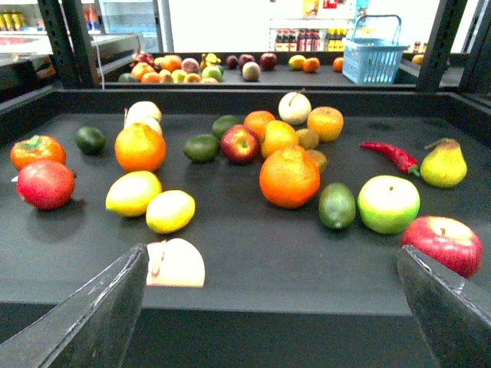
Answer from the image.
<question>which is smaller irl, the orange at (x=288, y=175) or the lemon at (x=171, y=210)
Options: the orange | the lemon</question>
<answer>the lemon</answer>
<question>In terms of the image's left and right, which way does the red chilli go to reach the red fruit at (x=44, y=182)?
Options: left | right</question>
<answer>left</answer>
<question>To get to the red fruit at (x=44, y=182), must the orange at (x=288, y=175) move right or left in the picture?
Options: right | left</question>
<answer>left</answer>
